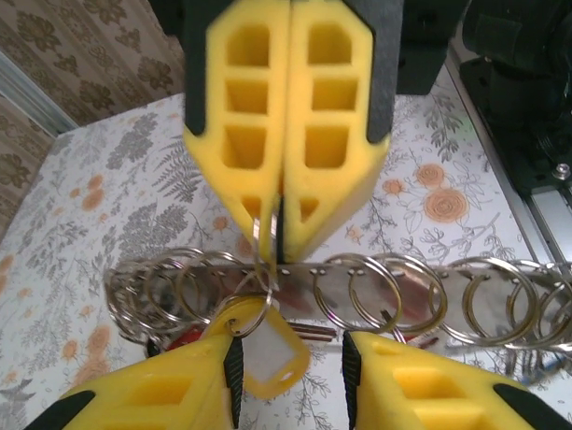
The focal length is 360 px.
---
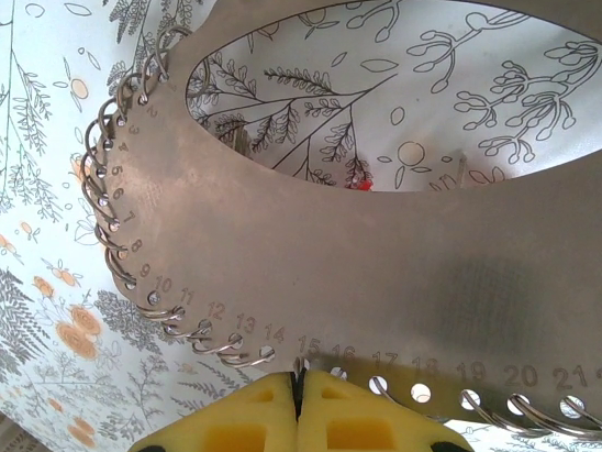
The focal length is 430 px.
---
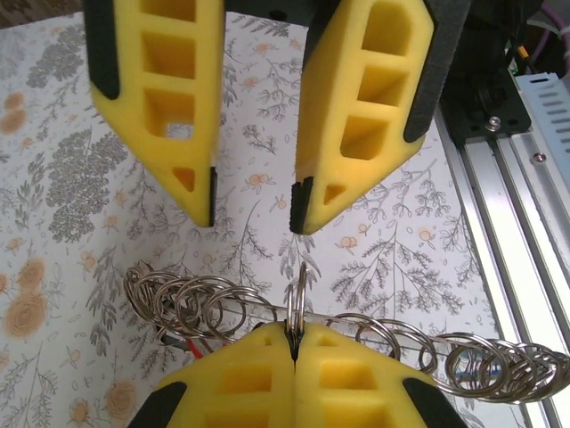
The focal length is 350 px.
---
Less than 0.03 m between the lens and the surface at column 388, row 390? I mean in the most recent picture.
No

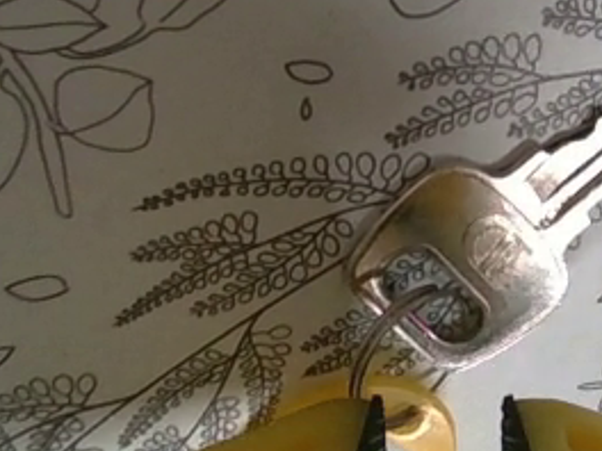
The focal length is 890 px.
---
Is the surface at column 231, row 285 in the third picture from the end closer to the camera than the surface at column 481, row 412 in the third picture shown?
Yes

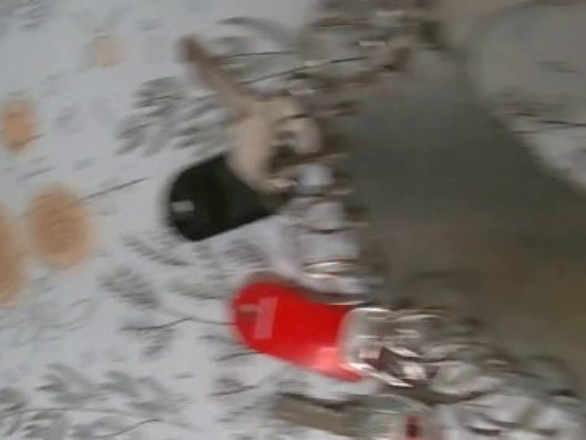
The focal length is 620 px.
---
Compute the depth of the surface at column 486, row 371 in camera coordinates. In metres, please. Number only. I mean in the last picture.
0.157

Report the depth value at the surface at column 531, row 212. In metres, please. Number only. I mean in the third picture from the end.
0.299

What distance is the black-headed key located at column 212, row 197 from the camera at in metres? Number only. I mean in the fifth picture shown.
0.188

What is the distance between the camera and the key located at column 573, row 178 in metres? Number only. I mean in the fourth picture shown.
0.096

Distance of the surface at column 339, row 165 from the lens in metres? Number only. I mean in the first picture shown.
0.097

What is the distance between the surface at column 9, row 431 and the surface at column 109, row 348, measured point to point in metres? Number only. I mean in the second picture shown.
0.471

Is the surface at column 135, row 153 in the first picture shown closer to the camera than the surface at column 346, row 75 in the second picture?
No

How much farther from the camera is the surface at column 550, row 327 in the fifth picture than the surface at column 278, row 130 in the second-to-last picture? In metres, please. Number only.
0.059

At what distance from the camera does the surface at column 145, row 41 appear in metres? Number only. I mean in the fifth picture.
0.192

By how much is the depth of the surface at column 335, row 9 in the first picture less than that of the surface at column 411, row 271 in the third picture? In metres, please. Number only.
0.213

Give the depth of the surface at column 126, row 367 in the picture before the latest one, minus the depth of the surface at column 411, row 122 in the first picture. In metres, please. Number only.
-0.321

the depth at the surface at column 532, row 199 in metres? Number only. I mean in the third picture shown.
0.304

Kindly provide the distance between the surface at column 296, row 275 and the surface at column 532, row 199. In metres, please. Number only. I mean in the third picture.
0.220

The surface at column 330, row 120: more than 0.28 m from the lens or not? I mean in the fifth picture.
No

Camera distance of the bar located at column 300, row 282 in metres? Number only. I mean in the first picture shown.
0.101

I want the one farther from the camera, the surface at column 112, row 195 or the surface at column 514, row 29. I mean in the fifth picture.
surface at column 112, row 195

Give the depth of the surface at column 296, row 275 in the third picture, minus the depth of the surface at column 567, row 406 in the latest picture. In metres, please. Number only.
0.164

